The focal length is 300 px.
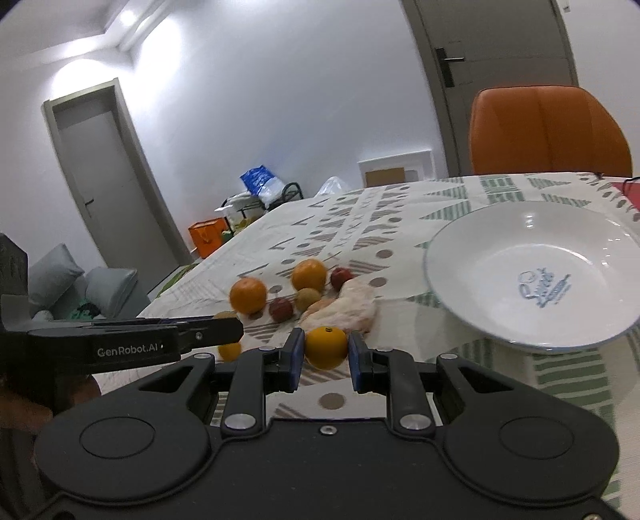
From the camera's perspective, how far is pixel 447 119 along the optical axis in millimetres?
1408

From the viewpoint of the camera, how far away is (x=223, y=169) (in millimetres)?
2199

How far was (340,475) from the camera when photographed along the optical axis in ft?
0.139

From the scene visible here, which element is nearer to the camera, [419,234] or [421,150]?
[419,234]

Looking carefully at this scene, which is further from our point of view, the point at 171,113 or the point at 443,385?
the point at 171,113

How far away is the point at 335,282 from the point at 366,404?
14.6 centimetres

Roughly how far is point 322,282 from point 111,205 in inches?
104.39

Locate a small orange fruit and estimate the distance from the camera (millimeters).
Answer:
[326, 346], 125 millimeters

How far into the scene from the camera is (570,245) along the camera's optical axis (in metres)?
0.221

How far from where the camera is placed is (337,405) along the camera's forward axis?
187 millimetres

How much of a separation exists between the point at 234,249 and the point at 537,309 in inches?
18.25

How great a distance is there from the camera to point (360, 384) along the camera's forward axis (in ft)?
0.309

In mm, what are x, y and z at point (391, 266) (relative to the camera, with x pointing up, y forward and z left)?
(-2, 314, -67)

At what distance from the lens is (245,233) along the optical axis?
582 mm

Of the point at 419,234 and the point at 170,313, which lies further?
the point at 170,313

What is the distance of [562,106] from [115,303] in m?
1.992

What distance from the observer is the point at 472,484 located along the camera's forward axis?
3.6cm

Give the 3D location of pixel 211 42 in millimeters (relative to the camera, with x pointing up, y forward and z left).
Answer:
(1608, 1600, 852)
